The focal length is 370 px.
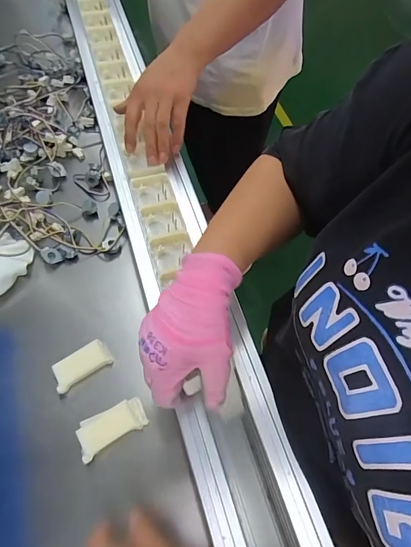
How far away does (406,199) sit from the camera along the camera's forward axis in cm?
22.1

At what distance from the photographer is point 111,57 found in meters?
0.626

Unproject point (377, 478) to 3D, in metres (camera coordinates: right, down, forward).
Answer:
(0.108, 0.128, 0.231)

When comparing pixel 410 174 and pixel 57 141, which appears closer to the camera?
pixel 410 174

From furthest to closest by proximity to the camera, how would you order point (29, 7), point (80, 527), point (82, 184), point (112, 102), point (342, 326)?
point (29, 7) → point (82, 184) → point (112, 102) → point (80, 527) → point (342, 326)

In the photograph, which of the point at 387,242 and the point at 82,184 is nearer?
the point at 387,242

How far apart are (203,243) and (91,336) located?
290 mm

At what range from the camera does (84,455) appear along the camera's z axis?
17.92 inches

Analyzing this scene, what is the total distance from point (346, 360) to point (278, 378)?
0.436 ft

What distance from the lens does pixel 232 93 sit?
789 mm

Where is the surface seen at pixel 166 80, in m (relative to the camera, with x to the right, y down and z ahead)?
(-0.052, -0.258, 0.492)

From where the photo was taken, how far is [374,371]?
238 mm

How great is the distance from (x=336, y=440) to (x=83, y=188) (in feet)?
1.966

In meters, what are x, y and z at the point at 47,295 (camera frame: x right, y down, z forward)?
(-0.256, 0.035, 0.598)

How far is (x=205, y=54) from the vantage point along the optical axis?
49.1 centimetres

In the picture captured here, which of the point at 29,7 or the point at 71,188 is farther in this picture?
the point at 29,7

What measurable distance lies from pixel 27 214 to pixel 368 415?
23.93 inches

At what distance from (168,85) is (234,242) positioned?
27.2cm

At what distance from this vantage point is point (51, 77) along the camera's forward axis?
792mm

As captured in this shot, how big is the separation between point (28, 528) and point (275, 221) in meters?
0.468

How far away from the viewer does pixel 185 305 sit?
30.1cm

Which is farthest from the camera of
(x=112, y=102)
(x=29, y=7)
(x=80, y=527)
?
(x=29, y=7)

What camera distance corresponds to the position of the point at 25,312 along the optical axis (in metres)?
0.586
